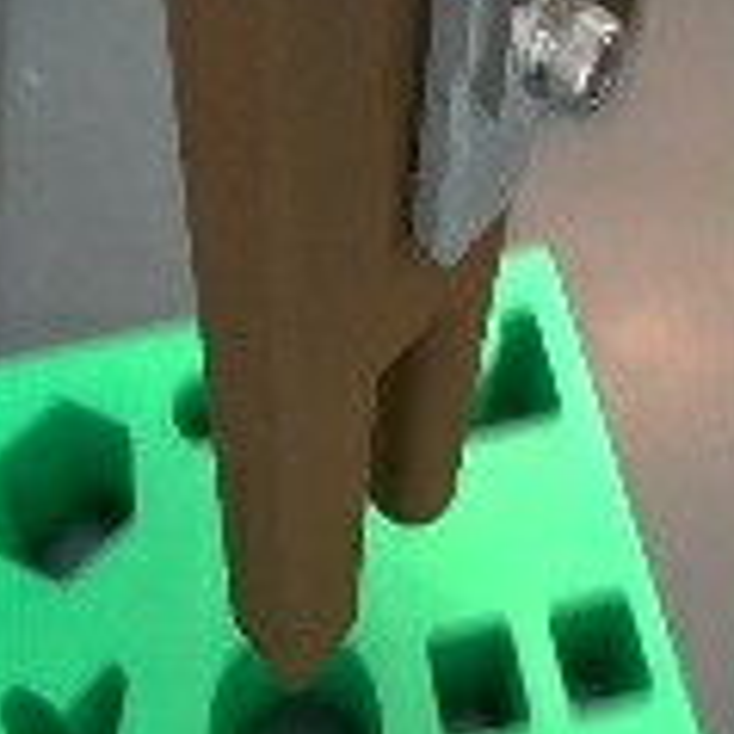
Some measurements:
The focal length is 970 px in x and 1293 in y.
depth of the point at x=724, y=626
36.1 cm
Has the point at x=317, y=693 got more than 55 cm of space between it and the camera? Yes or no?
no
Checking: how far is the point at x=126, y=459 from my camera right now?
34.9 cm
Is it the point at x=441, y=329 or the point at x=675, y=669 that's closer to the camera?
the point at x=441, y=329
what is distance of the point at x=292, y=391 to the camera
15.0 cm
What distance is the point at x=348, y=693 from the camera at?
32.8 cm
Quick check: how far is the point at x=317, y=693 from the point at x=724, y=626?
15.0 cm
